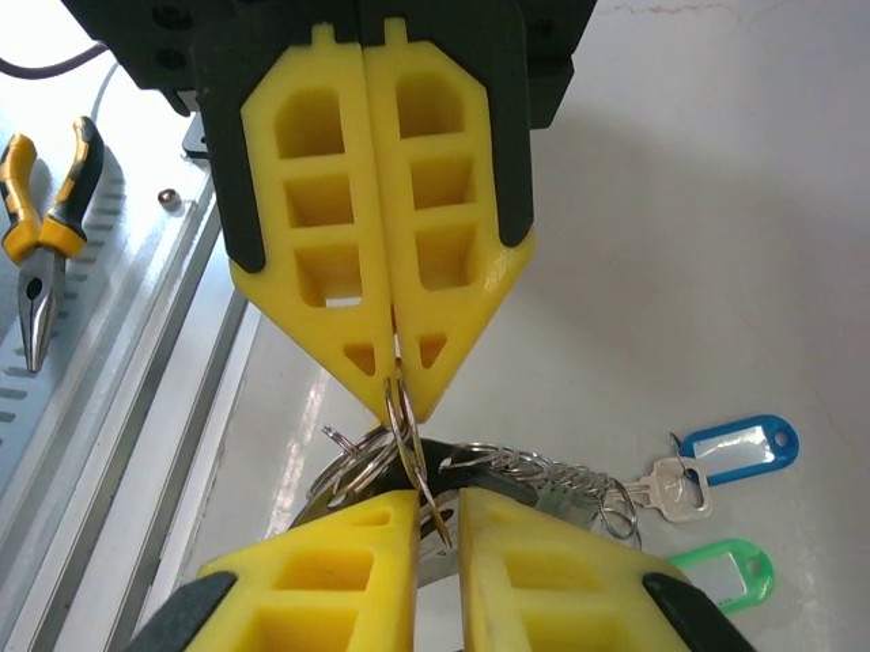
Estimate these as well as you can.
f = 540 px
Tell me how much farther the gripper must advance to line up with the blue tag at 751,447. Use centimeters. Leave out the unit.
10.1

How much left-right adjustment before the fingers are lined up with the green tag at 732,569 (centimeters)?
right 10.8

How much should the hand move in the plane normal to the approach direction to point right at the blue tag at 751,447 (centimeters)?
right 12.6 / down 6.7

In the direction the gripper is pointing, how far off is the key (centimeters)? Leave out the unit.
9.0

